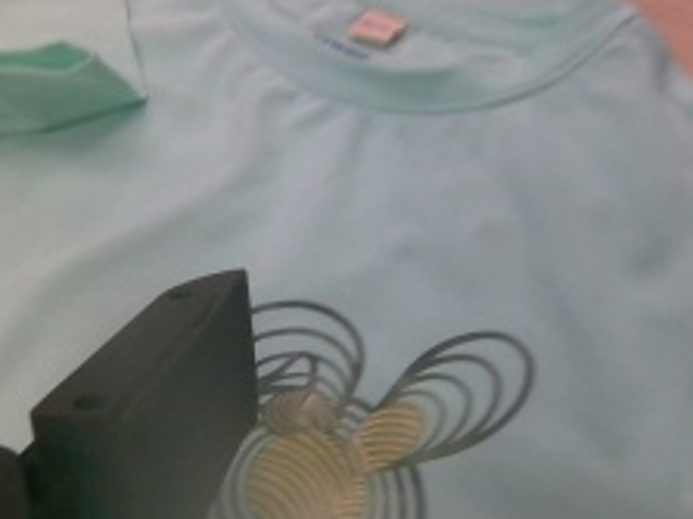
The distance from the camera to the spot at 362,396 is fifteen centimetres.
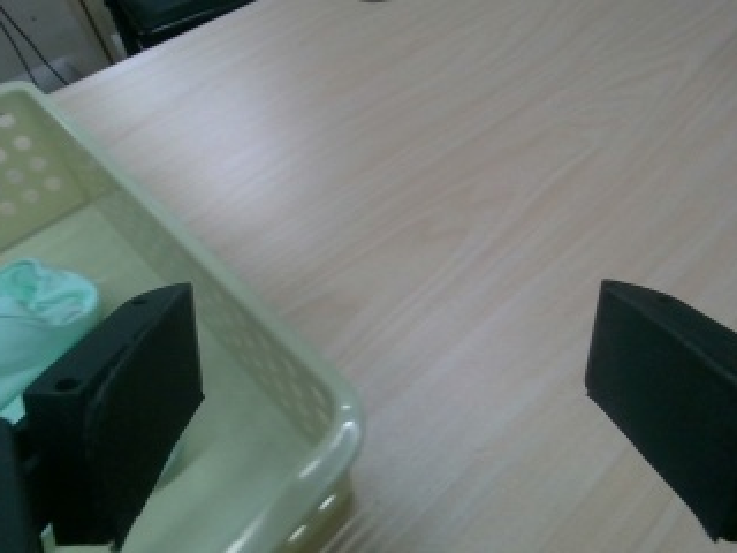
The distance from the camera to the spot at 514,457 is twenty-two centimetres.
